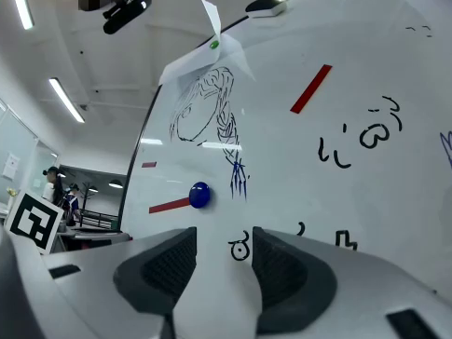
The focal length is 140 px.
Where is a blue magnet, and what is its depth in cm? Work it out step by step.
Position in the image: (200, 190)
Opposite edges: (199, 182), (199, 208)
Size in the image = 208 - 182 = 26 px
Physical size: about 2.8 cm
Depth = focal length * physical size / size in the image = 140 * 2.8 / 26 = 15.1 cm
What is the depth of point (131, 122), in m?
3.14
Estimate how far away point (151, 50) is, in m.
1.92
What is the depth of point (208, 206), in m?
0.15
